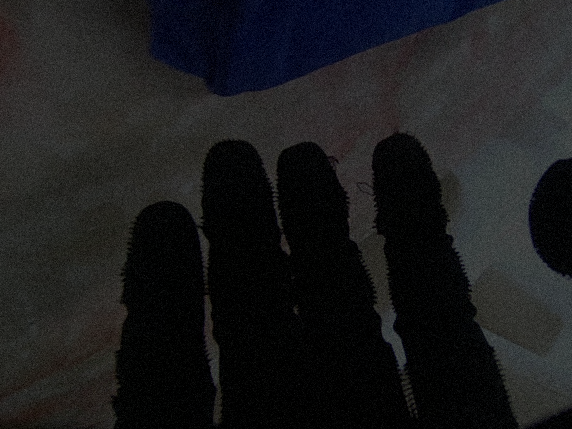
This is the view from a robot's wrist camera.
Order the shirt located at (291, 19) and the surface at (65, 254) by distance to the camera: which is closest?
shirt located at (291, 19)

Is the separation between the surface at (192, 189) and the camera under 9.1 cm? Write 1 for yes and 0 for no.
0

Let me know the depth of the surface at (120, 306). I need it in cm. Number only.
26

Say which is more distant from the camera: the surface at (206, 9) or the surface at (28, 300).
surface at (28, 300)

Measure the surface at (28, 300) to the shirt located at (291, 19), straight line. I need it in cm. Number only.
18

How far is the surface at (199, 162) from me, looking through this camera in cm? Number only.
21

